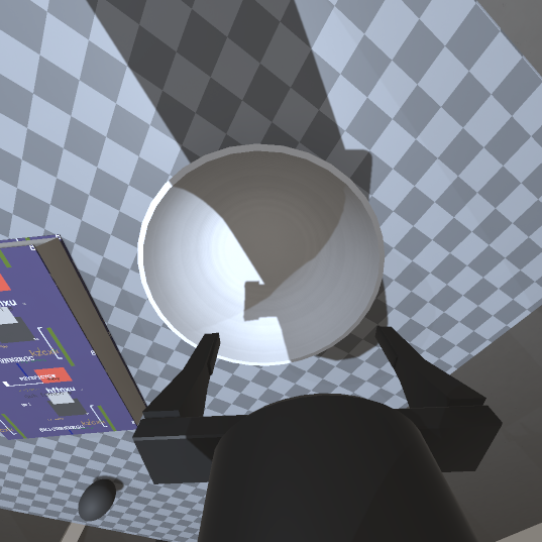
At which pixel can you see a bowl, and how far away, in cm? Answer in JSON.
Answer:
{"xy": [261, 253], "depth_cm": 18.7}

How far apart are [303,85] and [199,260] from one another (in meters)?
0.130

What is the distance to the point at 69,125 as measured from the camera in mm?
152

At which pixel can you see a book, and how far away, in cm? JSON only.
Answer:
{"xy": [53, 348], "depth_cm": 20.4}

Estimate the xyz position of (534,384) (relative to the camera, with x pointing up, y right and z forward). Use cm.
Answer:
(-75.9, 177.2, 162.1)

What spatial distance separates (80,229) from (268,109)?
15.8cm

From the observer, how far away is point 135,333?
0.227m

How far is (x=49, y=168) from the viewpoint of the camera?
163 millimetres

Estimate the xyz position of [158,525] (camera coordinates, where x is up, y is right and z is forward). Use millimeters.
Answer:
(-416, -183, 409)

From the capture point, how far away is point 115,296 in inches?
8.21

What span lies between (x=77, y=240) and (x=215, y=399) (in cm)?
20.1

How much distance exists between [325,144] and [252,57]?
6.3cm

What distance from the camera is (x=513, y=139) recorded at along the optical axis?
15.6 centimetres

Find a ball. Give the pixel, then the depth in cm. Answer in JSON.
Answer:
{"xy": [97, 500], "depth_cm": 31.1}

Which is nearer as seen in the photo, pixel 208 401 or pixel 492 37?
pixel 492 37

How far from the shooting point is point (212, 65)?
13.9 centimetres

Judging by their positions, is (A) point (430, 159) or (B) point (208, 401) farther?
(B) point (208, 401)

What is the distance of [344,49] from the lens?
13.5cm

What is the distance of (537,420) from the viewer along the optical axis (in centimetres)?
180.3
